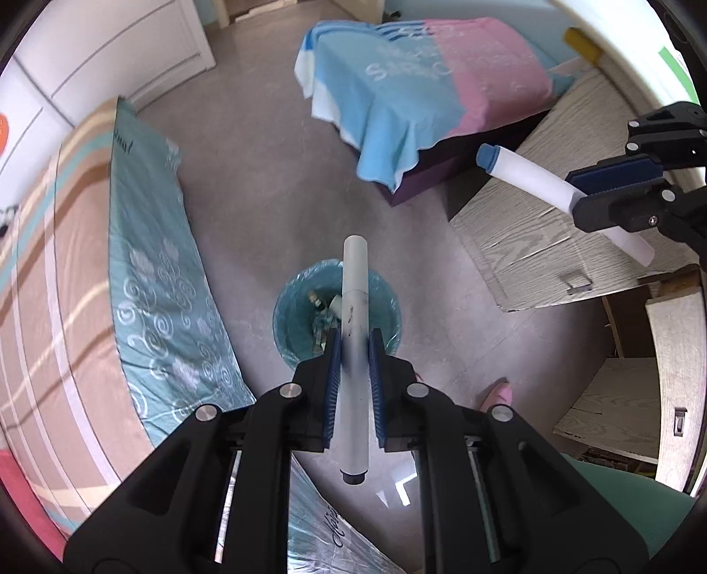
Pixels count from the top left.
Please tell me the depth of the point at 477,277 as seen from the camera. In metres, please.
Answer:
0.818
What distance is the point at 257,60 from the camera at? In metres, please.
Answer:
0.967
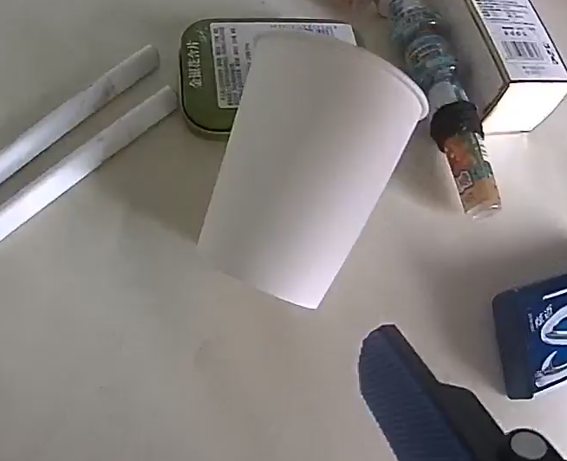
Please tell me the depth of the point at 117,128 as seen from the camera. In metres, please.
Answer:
0.238
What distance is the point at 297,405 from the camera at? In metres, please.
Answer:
0.219
